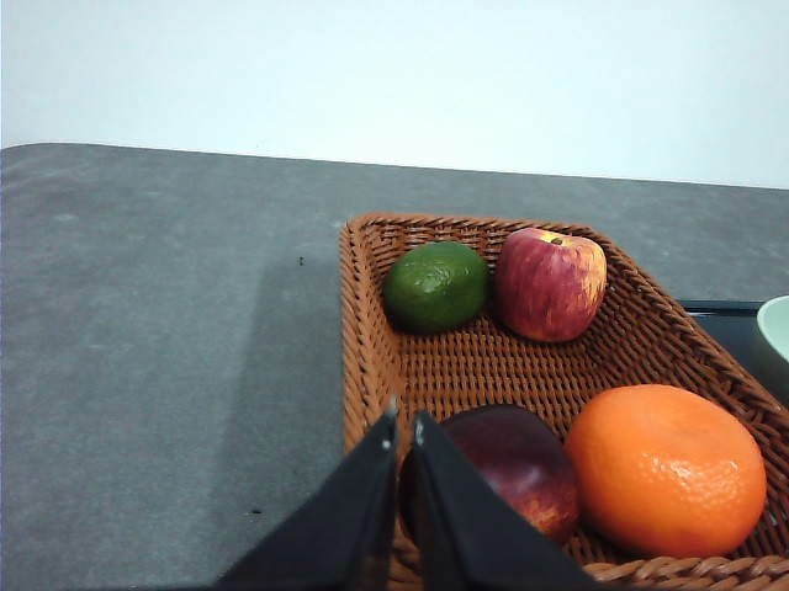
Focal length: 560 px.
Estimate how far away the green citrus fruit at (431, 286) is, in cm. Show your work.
Actual size ≈ 7.0 cm
Edge pixels: (384, 286), (488, 286)
Apparent size = 488 - 384 = 104 px
Depth = focal length * actual size / apparent size = 560 * 7.0 / 104 = 37.7 cm
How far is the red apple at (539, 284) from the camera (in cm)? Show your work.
Actual size ≈ 6.8 cm
Edge pixels: (494, 276), (602, 296)
Apparent size = sqrt((602 - 494)^2 + (296 - 276)^2) = 110 px
Depth = focal length * actual size / apparent size = 560 * 6.8 / 110 = 34.6 cm
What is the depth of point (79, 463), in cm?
26.9
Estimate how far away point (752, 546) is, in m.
0.235
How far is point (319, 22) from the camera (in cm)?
62.9
